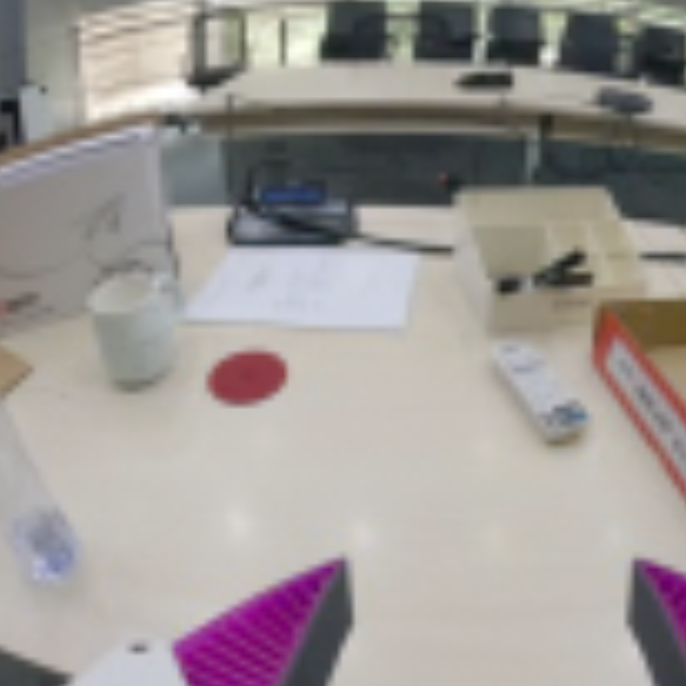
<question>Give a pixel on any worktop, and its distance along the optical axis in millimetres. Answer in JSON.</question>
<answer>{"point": [482, 542], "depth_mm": 446}</answer>
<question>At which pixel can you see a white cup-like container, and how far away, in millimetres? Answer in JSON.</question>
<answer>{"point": [143, 336], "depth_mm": 613}</answer>
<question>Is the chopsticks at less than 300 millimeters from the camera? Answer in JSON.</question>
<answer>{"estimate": null}</answer>
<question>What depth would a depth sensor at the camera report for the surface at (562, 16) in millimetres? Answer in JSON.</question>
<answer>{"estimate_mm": 4599}</answer>
